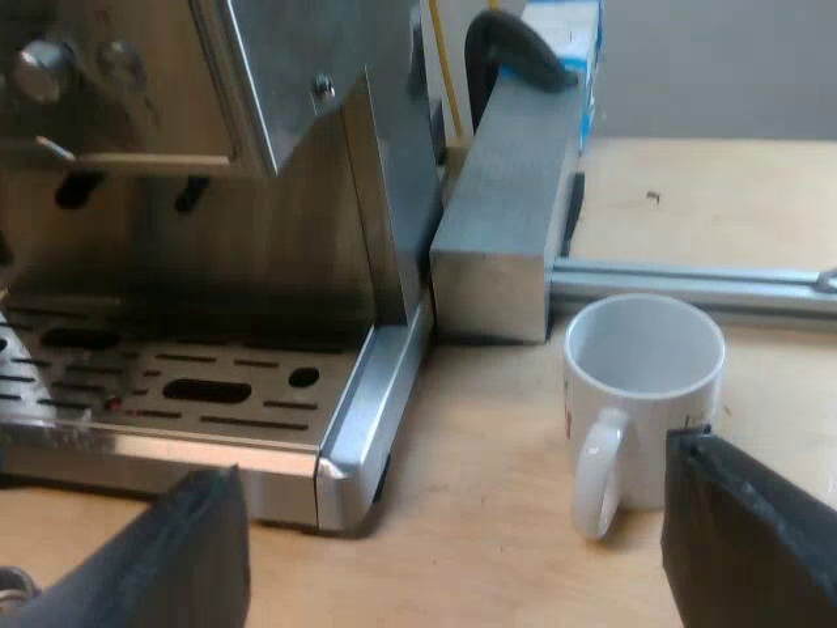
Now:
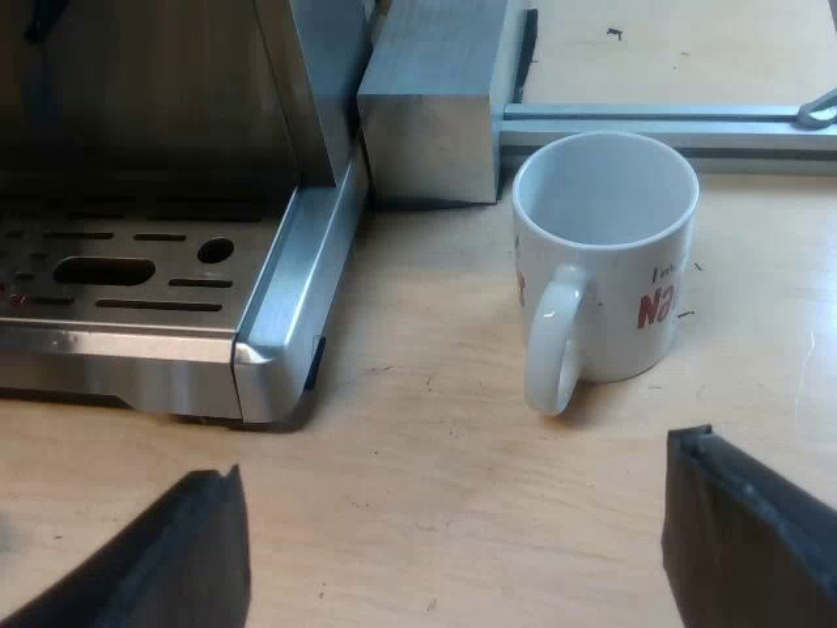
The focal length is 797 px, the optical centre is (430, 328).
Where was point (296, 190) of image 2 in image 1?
[373, 327]
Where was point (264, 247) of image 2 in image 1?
[345, 376]
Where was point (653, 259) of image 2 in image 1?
[685, 408]
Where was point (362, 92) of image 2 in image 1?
[435, 246]
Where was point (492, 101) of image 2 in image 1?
[545, 258]
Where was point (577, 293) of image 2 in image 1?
[619, 433]
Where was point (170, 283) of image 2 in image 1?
[264, 403]
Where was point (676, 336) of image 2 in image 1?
hidden
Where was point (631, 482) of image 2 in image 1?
[664, 605]
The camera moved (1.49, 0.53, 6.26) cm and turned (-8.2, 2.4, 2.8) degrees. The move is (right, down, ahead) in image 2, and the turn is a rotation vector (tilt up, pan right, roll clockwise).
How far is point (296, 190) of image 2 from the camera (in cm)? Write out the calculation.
In image 1: (373, 327)
Lens distortion: small
With the camera's turn undone = (373, 327) rotated by (8.2, -2.4, -2.8) degrees = (336, 216)
Parallax in x = 336 − 296 = 40 px
Pixels from centre = 336 − 430 = -94 px
Depth = (focal length × move right − pixels from centre × move ahead) / parallax = (797 × 1.49 − (-94) × 6.26) / 40 = (1187.53 − (-588.44)) / 40 = 1775.97 / 40 = 44.4 cm
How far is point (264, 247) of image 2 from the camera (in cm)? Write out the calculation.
In image 1: (345, 376)
Lens distortion: small
With the camera's turn undone = (345, 376) rotated by (8.2, -2.4, -2.8) degrees = (311, 267)
Parallax in x = 311 − 264 = 47 px
Pixels from centre = 311 − 430 = -119 px
Depth = (focal length × move right − pixels from centre × move ahead) / parallax = (797 × 1.49 − (-119) × 6.26) / 47 = (1187.53 − (-744.94)) / 47 = 1932.47 / 47 = 41.1 cm
